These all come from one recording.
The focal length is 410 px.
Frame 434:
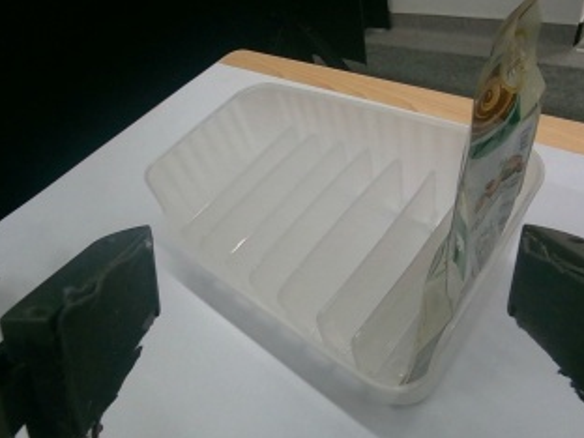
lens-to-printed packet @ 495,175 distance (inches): 7.0
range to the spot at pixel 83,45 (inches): 40.5
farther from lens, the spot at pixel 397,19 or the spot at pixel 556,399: spot at pixel 397,19
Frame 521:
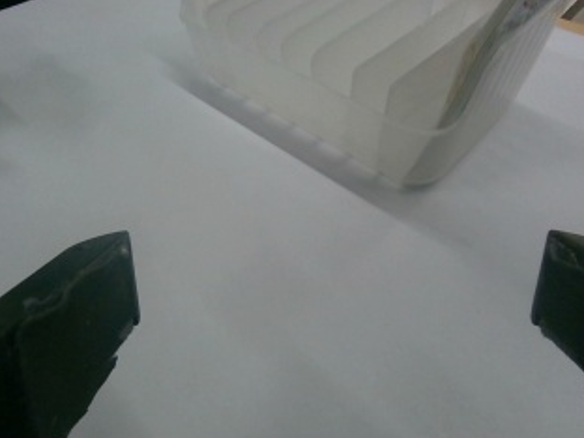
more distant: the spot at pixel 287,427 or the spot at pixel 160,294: spot at pixel 160,294
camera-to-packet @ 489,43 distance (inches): 7.0
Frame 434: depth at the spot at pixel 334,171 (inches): 12.3
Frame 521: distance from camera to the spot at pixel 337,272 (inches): 8.4
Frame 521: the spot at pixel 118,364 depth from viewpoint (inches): 7.5
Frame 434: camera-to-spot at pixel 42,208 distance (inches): 18.6
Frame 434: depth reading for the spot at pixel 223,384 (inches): 10.8
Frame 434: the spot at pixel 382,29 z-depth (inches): 73.3
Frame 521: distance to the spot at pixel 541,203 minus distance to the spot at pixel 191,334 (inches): 1.3
